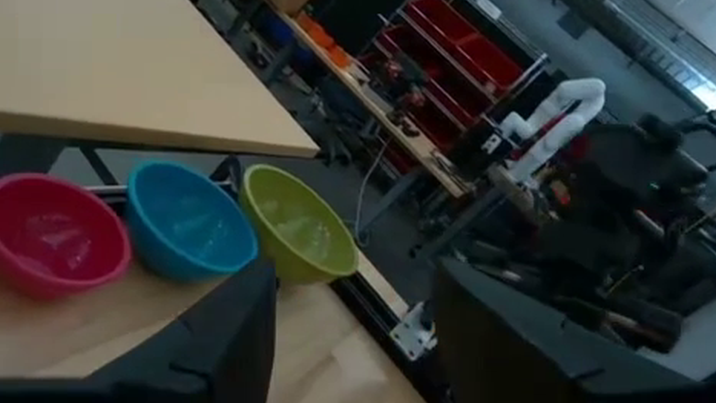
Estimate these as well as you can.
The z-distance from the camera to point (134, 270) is 46.9 cm.
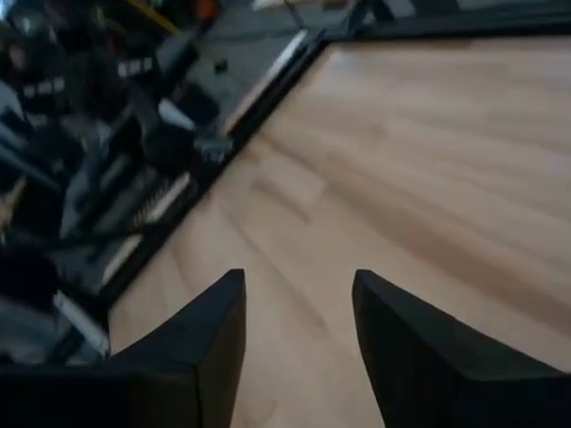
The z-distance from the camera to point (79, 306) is 72.9 cm.
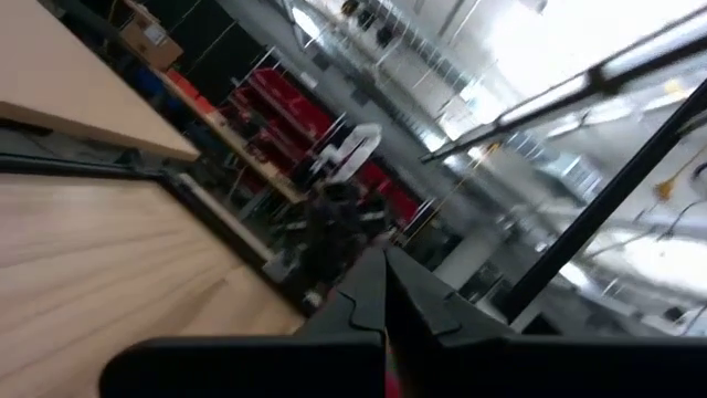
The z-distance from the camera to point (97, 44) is 295.1 cm.
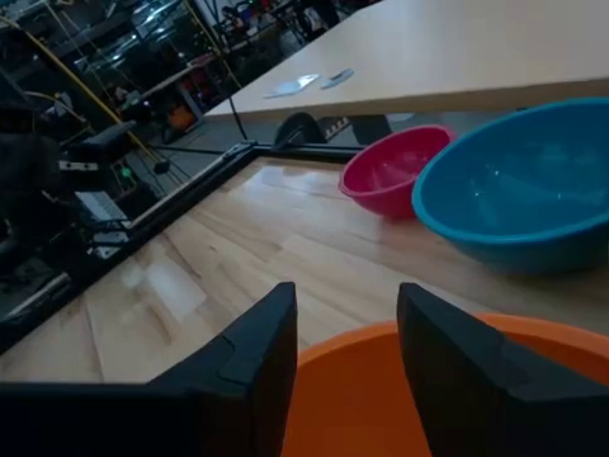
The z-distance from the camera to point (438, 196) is 30.0 cm.
